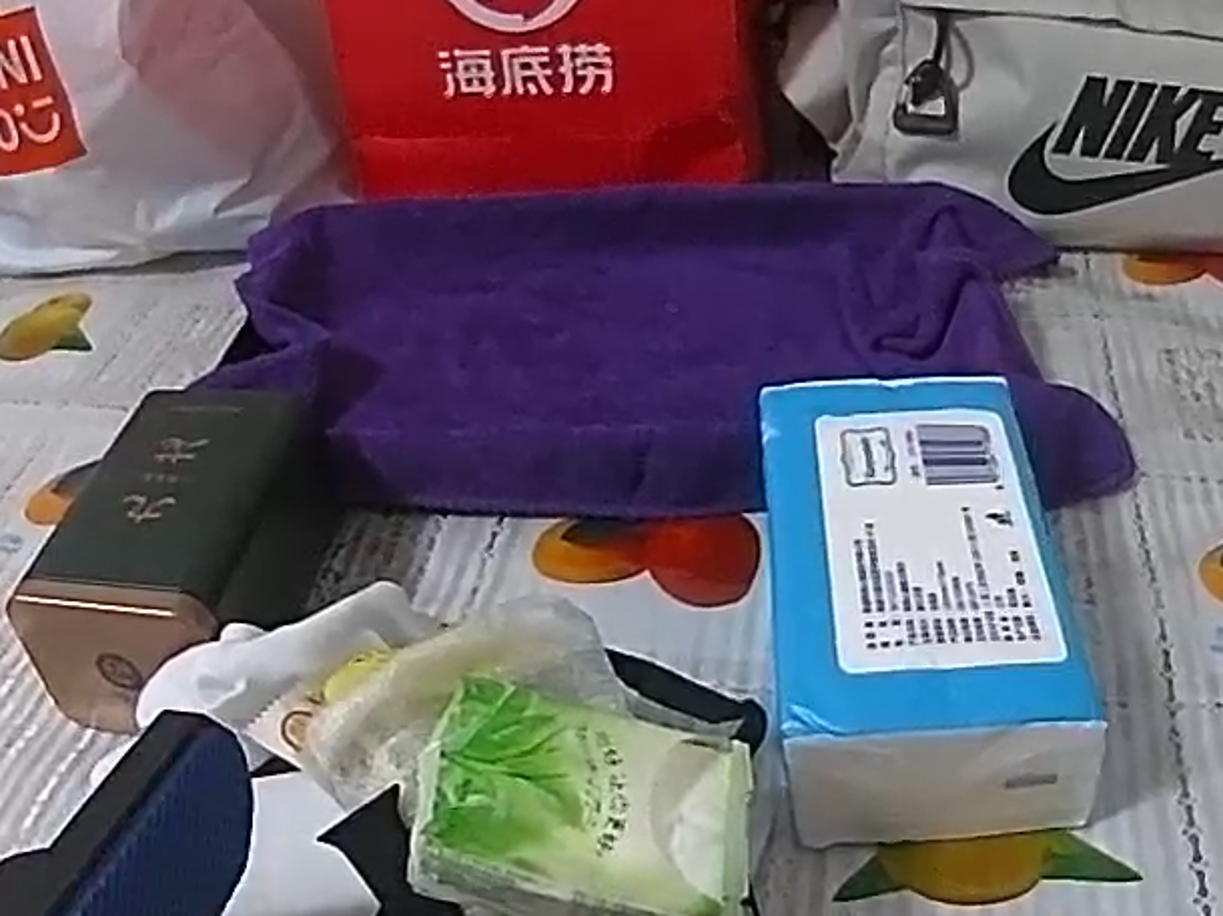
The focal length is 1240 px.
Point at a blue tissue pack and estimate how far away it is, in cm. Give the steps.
Location: (923, 594)
Edges: (768, 618), (1074, 602)
Size in the image = √((1074 − 768)² + (618 − 602)²) = 306 px
Actual size ≈ 8.9 cm
Depth = focal length × actual size / size in the image = 1240 × 8.9 / 306 = 36.1 cm
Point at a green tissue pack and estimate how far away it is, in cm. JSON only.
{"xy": [592, 814], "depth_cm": 27.2}
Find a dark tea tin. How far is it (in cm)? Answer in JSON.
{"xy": [171, 554], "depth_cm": 36.0}
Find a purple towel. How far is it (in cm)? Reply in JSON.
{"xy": [632, 353], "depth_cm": 55.7}
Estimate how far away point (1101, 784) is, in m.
0.361
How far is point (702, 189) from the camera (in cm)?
62.4
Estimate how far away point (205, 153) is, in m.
0.609
